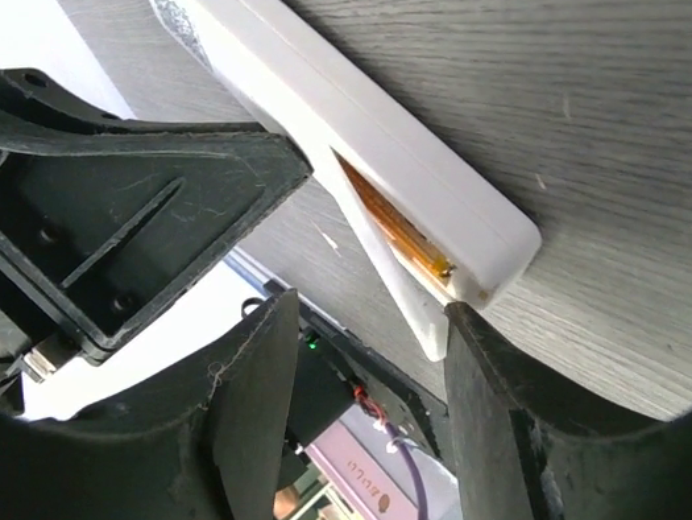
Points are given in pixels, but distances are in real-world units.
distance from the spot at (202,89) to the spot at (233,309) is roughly 45.4 centimetres
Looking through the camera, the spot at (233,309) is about 71.2 centimetres away.
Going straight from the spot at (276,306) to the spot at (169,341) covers 57.9 centimetres.
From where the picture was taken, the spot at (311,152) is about 15.8 centimetres away.
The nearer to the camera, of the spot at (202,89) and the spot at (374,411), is the spot at (202,89).
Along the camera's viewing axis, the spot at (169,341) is 67.7 centimetres out.
